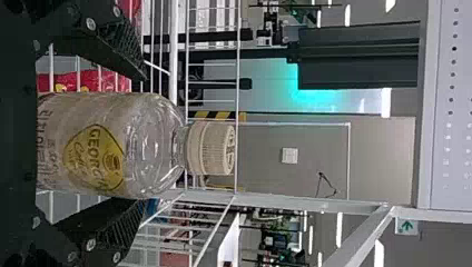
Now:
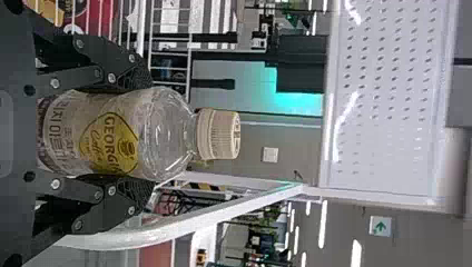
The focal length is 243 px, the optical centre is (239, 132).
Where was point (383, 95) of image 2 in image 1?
out of view
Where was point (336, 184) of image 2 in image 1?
[441, 203]
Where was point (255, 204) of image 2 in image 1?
[368, 247]
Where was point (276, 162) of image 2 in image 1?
[296, 163]
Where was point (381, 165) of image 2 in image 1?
out of view
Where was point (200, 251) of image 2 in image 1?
[226, 264]
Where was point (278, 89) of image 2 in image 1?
[301, 86]
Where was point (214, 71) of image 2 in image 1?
[226, 71]
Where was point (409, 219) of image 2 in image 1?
hidden
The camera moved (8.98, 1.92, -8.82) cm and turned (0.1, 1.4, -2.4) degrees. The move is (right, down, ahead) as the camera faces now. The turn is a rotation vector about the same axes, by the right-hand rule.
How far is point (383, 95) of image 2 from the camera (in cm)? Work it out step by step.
Same point in image 1: out of view, so can't triangulate
Depth ~ 39.9 cm
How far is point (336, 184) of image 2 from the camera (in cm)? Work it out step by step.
Same point in image 1: (441, 203)
Lens distortion: small
With the camera's turn undone = (441, 203) rotated by (-0.1, -1.4, 2.4) degrees = (428, 210)
Parallax in x = 428 - 336 = 92 px
Pixels from centre = 428 - 239 = 189 px
Depth = (focal length * move right - pixels from centre * move ahead) / parallax = (243 * 8.98 - 189 * (-8.82)) / 92 = (2182.14 - (-1666.98)) / 92 = 3849.12 / 92 = 41.8 cm
